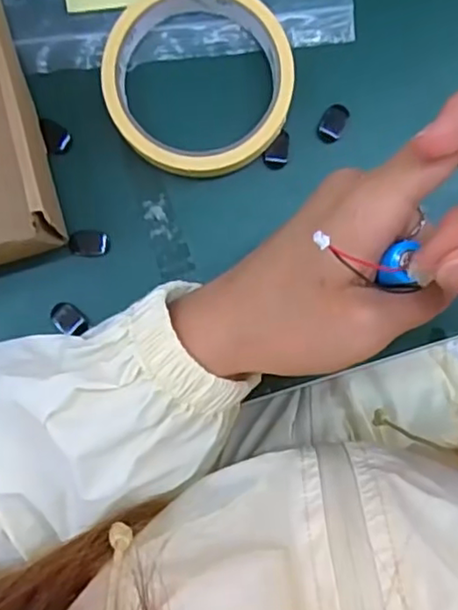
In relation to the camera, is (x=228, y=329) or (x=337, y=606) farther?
(x=228, y=329)

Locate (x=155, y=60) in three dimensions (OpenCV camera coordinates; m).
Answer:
(-0.038, -0.126, 0.330)

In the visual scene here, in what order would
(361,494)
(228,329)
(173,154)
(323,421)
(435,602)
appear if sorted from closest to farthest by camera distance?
1. (435,602)
2. (361,494)
3. (228,329)
4. (173,154)
5. (323,421)

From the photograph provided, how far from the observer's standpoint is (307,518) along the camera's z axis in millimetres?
207

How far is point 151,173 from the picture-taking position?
1.089 ft

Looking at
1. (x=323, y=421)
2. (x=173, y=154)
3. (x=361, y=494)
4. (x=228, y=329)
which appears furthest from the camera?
(x=323, y=421)

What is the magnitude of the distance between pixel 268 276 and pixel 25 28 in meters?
0.200

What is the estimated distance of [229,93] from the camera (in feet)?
1.121

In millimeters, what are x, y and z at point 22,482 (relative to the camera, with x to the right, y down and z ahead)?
(-81, 70, 250)

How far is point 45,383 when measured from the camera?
23.6 cm

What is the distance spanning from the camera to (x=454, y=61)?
344 millimetres

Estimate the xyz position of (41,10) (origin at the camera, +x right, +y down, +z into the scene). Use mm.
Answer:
(-95, -150, 328)

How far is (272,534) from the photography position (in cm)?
22.4

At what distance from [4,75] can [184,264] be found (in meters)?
0.120

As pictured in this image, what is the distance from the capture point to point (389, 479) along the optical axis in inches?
8.54

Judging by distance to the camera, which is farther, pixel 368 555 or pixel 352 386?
pixel 352 386

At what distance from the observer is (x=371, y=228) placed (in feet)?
0.685

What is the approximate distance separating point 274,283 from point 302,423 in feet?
0.740

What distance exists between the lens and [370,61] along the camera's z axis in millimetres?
338

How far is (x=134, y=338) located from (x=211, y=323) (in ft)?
0.102

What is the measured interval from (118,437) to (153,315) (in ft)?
0.157

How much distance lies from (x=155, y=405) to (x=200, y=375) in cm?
2.0

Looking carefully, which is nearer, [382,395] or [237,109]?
[237,109]
